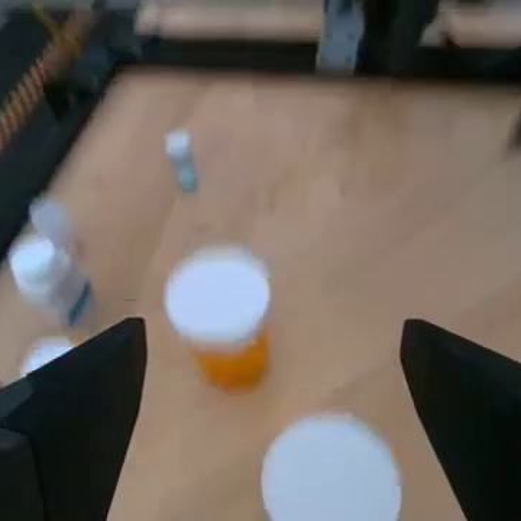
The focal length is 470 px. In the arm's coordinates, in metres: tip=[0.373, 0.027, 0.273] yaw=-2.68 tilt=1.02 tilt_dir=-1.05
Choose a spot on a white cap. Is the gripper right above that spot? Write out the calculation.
White cap: pixel (330, 472)
Where the gripper would land: (280, 433)
Error right in the picture ≈ 0.016 m
Error up in the picture ≈ -0.012 m
Picture right, in the arm's axes = (cos(yaw), sin(yaw)) = (cos(-2.68), sin(-2.68)) = (-0.895, -0.445)
Picture up, in the arm's axes = (-sin(yaw), cos(yaw)) = (0.445, -0.895)
Move = error right × picture right + error up × picture up = 0.016 × (-0.895, -0.445) + (-0.012) × (0.445, -0.895) = (-0.020, 0.004) m
New position = tip + move = (0.373, 0.027) + (-0.020, 0.004) = (0.353, 0.031) m
Length of the move = √((-0.020)² + 0.004²) = 0.02040 m
Lined up (within 0.02 m)? 0.02040 ≥ 0.02, so no
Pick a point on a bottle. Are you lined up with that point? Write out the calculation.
Bottle: pixel (178, 138)
Where the gripper would land: (280, 433)
Error right in the picture ≈ -0.086 m
Error up in the picture ≈ 0.346 m
Picture right, in the arm's axes = (cos(yaw), sin(yaw)) = (cos(-2.68), sin(-2.68)) = (-0.895, -0.445)
Picture up, in the arm's axes = (-sin(yaw), cos(yaw)) = (0.445, -0.895)
Move = error right × picture right + error up × picture up = -0.086 × (-0.895, -0.445) + 0.346 × (0.445, -0.895) = (0.231, -0.271) m
New position = tip + move = (0.373, 0.027) + (0.231, -0.271) = (0.604, -0.244) m
Length of the move = √(0.231² + (-0.271)²) = 0.356 m
Lined up (within 0.02 m)? 0.356 ≥ 0.02, so no
